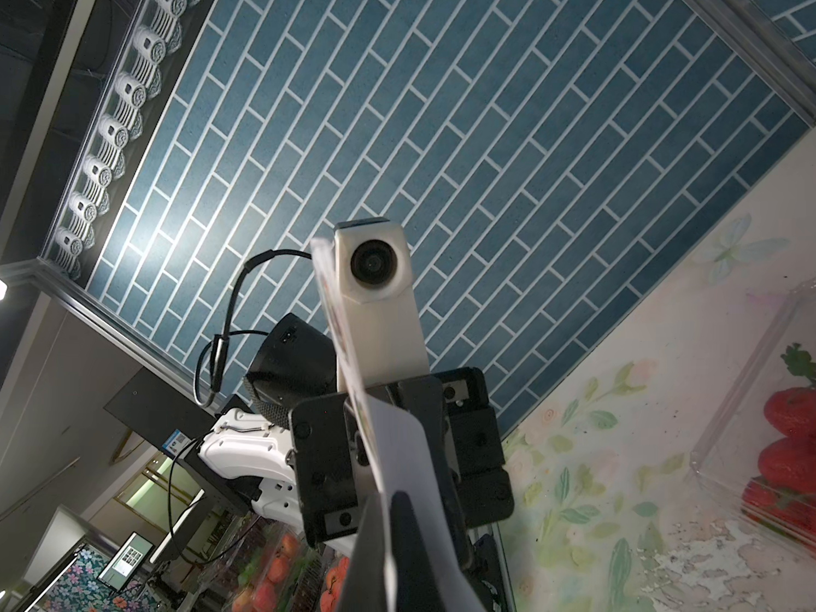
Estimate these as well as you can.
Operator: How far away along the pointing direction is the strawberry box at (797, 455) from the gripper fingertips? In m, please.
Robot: Around 0.126 m to go.
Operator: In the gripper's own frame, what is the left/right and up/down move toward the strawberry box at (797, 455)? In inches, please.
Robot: It's 11.6 in to the right and 4.9 in down.
